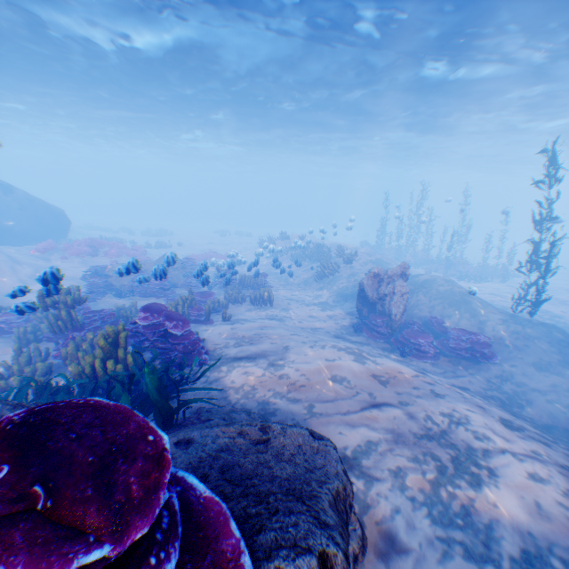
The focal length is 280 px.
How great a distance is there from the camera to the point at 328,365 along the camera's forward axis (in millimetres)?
6094

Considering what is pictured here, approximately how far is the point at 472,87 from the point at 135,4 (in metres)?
19.0

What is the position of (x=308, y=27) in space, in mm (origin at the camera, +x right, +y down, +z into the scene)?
(1104, -11627, 12852)

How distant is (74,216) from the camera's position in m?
63.8

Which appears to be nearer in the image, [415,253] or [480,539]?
[480,539]

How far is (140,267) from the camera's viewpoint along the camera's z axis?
26.5 ft

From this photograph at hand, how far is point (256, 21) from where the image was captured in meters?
12.7

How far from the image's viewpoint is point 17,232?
21.5 m

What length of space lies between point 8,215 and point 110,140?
26.3m

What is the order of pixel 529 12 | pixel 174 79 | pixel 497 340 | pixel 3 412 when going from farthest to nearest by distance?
pixel 174 79 > pixel 529 12 > pixel 497 340 > pixel 3 412

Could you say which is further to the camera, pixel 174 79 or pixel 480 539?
pixel 174 79

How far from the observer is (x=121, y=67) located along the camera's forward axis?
58.8 feet

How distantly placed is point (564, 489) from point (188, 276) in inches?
626

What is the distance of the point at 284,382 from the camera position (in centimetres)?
553

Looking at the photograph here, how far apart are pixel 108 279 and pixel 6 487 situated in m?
16.0

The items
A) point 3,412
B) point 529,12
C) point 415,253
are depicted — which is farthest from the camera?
point 415,253

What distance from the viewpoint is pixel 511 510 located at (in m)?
3.30

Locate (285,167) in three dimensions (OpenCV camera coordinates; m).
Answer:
(0.28, -24.41, 59.41)

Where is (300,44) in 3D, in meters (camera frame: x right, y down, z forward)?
(0.78, -12.04, 14.30)

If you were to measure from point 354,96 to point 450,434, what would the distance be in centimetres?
2254

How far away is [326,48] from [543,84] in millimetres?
13509

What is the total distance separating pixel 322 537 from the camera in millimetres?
1700

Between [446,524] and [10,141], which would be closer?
[446,524]
